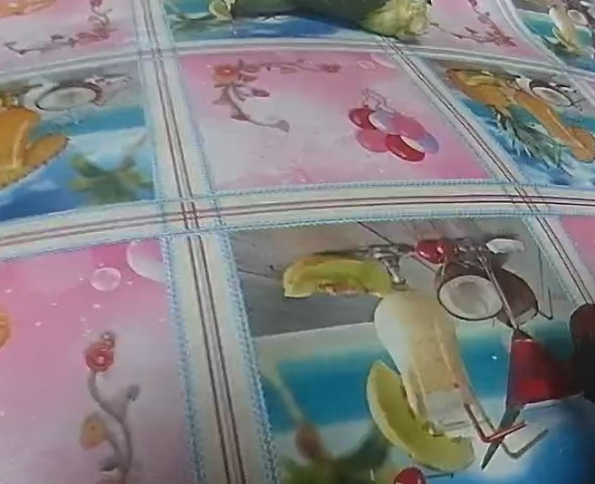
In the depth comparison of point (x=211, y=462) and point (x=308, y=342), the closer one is point (x=211, y=462).
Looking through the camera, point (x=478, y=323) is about 18 cm away.
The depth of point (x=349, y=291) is 18 cm.
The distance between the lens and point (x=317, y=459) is 14 cm.
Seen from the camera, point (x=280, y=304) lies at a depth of 17 cm.
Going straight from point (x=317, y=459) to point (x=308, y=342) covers 4 cm.
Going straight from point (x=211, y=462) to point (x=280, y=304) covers 6 cm.
